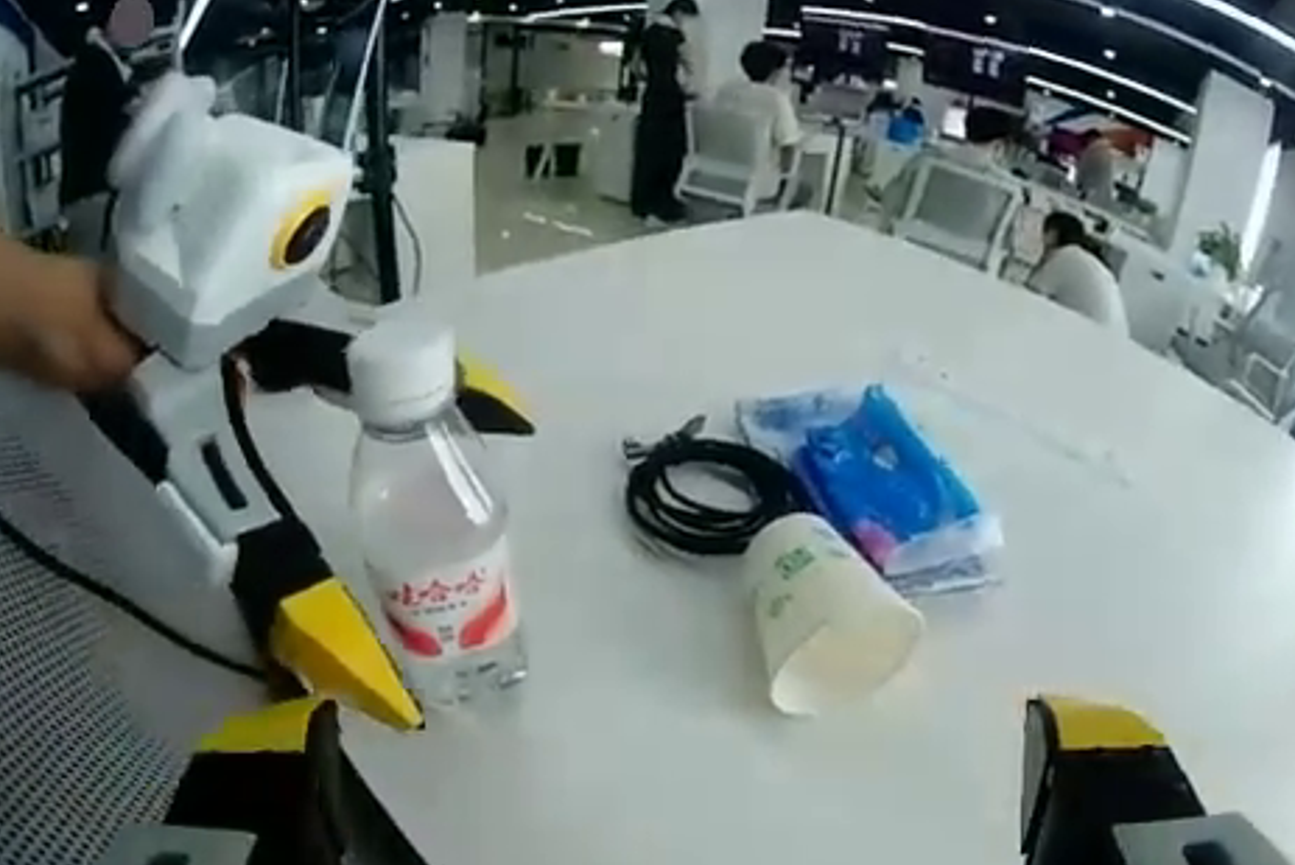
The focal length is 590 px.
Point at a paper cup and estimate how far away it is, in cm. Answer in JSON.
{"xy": [820, 611], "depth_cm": 23.5}
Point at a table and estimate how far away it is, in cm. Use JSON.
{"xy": [952, 858], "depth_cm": 19.5}
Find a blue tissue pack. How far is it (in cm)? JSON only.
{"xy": [874, 480], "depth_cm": 36.6}
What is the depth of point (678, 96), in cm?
305.0
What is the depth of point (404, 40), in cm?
416.6
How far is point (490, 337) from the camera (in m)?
0.545
